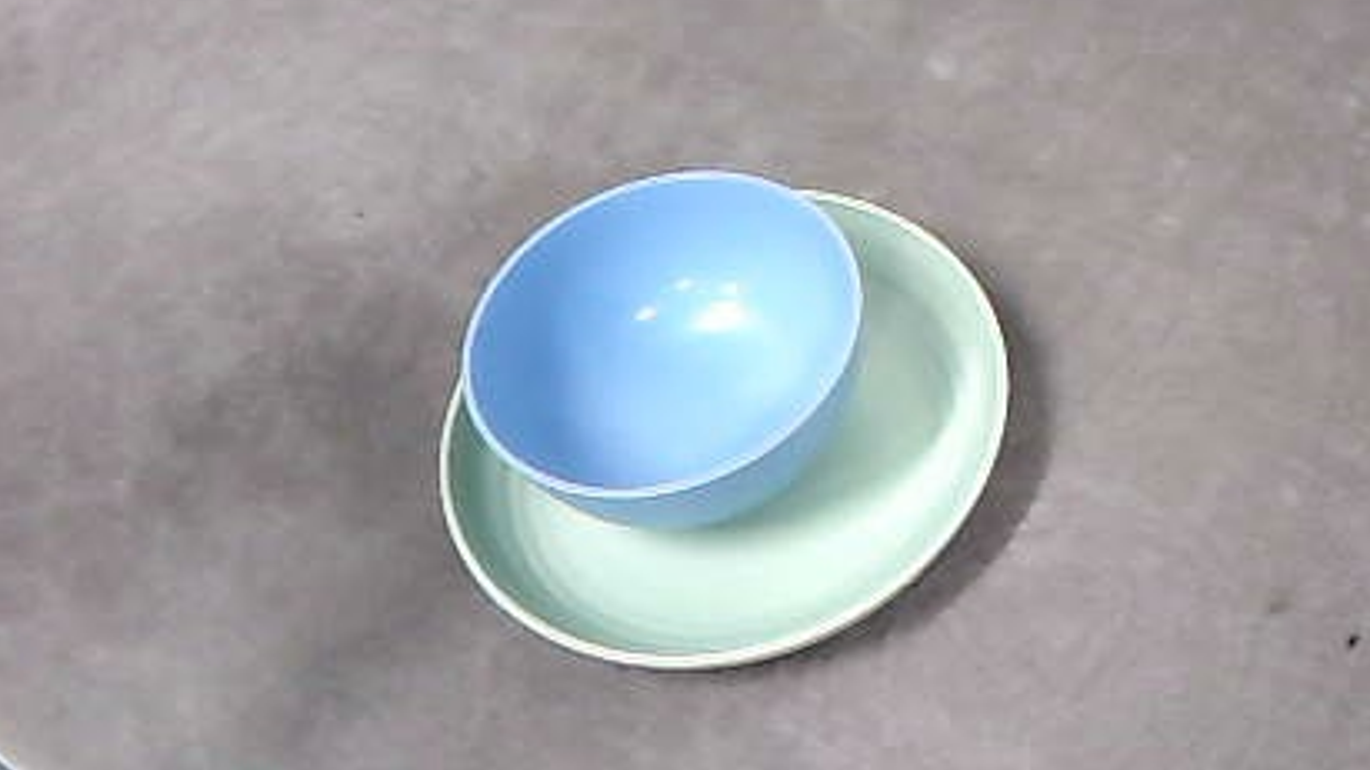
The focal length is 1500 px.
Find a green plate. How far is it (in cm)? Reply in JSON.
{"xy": [768, 581], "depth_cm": 49.9}
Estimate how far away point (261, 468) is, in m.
0.572
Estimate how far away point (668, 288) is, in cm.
53.8
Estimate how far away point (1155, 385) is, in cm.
51.5
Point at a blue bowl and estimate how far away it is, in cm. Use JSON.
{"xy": [658, 355], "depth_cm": 53.9}
